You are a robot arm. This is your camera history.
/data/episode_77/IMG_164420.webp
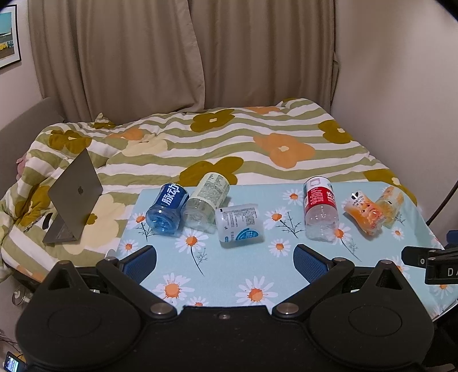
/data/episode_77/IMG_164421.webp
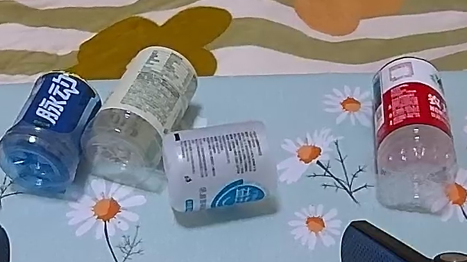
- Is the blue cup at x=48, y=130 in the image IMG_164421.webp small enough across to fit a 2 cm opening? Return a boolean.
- false
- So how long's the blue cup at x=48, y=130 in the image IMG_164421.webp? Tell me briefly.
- 10.3 cm end to end.
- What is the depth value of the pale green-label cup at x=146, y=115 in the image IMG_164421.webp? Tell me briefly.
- Maybe 39.0 cm.
